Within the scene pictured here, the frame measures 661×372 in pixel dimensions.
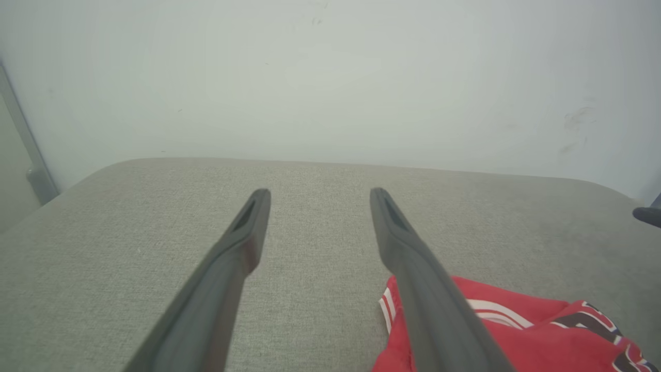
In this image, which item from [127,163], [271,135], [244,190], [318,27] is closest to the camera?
[244,190]

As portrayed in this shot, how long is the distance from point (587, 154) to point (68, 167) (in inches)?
58.69

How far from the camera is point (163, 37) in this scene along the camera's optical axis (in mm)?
532

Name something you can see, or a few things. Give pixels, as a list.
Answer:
- garment (521, 330)

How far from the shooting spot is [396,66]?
581mm

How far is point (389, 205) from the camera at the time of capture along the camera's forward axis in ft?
0.299

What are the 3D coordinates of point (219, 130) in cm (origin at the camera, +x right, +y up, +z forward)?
(-27.2, 11.3, 63.3)

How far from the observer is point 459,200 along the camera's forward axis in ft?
1.312

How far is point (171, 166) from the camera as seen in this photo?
1.482 ft

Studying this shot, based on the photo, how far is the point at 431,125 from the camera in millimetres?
652

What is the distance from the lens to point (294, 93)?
597 millimetres

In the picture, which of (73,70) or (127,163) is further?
(73,70)

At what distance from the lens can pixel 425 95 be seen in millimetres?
615

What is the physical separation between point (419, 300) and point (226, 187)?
1.221 ft

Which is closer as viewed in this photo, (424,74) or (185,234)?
(185,234)

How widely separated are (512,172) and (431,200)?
513 millimetres

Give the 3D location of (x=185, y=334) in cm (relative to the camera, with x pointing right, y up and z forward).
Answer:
(-3.1, -3.4, 5.3)

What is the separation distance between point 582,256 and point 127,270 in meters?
0.525
